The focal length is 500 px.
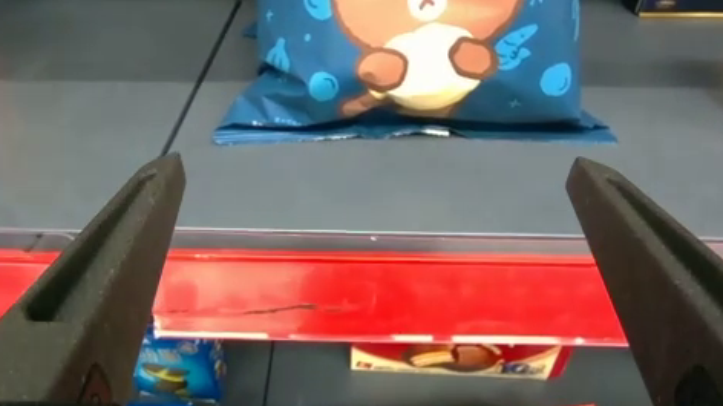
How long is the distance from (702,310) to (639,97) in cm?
25.2

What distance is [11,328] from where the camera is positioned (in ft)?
0.232

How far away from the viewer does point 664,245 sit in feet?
0.310

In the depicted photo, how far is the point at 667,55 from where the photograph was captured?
0.339m

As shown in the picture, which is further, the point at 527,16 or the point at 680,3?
the point at 680,3

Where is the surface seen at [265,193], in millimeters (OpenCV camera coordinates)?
(-43, -4, 221)

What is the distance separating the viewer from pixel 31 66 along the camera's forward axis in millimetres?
310

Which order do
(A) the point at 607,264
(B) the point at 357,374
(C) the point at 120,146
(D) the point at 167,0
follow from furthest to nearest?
(B) the point at 357,374
(D) the point at 167,0
(C) the point at 120,146
(A) the point at 607,264

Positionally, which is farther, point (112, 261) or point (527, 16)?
point (527, 16)

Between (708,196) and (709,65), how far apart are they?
0.154 metres

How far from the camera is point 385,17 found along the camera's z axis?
210 mm

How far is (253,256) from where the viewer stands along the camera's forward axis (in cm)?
20.1

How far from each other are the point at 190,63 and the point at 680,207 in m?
0.278

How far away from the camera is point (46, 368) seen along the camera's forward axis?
66mm

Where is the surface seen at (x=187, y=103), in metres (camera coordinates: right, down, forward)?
(-0.098, -0.056, 0.277)

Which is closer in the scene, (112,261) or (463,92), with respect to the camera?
(112,261)

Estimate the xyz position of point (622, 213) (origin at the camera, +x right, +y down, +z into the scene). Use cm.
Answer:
(5.2, 0.2, 10.3)

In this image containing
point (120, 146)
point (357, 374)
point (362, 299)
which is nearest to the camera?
point (362, 299)

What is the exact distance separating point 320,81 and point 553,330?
0.478 feet

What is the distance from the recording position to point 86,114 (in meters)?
0.270

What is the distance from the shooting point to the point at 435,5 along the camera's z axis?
0.207 metres

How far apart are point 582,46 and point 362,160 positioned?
0.680ft
